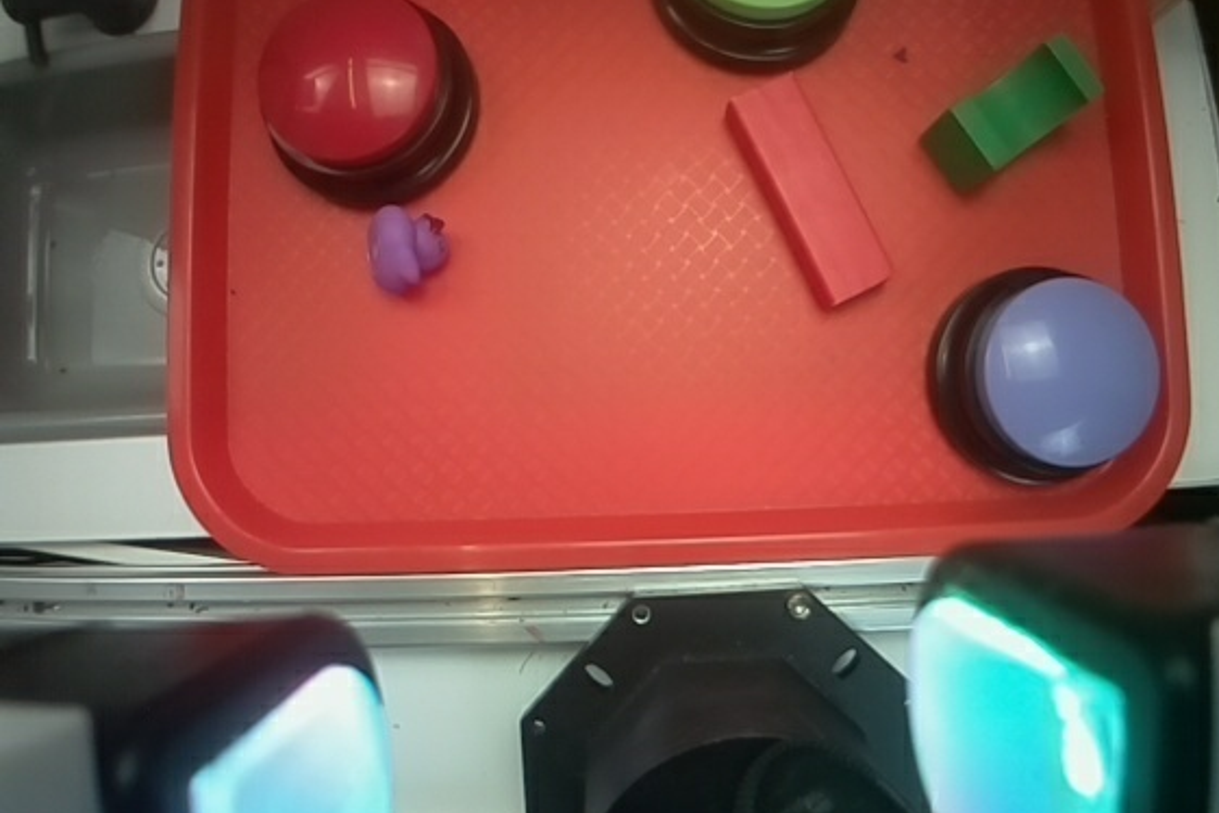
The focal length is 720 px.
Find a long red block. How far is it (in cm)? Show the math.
Location: (807, 190)
Edge pixels: (756, 90), (862, 295)
Span in pixels = √((862 − 756)² + (295 − 90)²) = 231 px
True span ≈ 9.3 cm
Distance from the camera = focal length × true span ÷ span in pixels = 720 × 9.3 ÷ 231 = 29.0 cm
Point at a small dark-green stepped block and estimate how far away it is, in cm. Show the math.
Location: (1013, 114)
Edge pixels: (936, 167), (1090, 61)
Span in pixels = √((1090 − 936)² + (167 − 61)²) = 187 px
True span ≈ 7.1 cm
Distance from the camera = focal length × true span ÷ span in pixels = 720 × 7.1 ÷ 187 = 27.3 cm
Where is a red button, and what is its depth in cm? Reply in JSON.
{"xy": [350, 68], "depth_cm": 26.5}
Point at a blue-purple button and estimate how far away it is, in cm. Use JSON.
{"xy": [1067, 368], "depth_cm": 26.1}
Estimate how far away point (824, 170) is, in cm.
28.7
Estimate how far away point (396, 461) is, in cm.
29.2
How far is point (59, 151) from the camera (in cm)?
29.9
